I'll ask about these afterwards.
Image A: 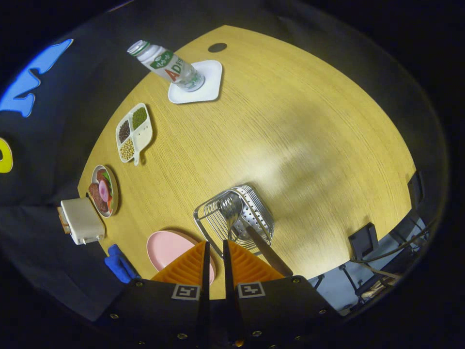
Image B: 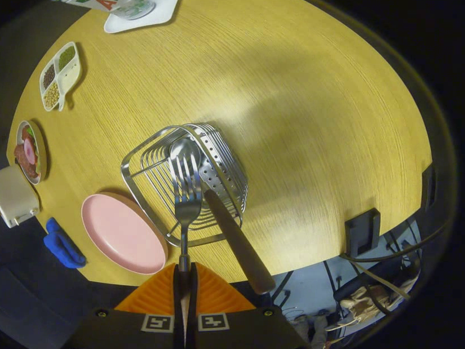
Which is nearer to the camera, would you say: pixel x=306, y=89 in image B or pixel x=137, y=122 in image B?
Going with pixel x=306, y=89 in image B.

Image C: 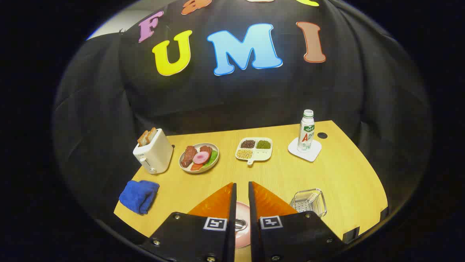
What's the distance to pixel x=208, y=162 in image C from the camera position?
20.3 in.

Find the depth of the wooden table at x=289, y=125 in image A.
Roughly 10.0 in.

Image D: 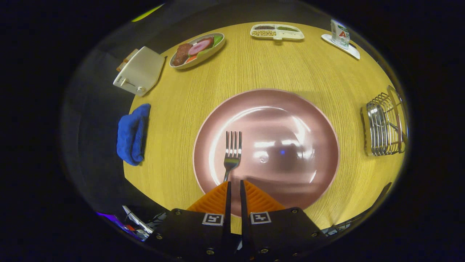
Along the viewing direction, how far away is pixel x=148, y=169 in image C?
It's 19.4 in away.

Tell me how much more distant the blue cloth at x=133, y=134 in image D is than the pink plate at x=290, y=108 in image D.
Depth difference is 3.2 in.

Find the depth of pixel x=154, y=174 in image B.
Close to 9.5 in.

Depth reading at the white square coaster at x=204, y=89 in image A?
It's 11.9 in away.

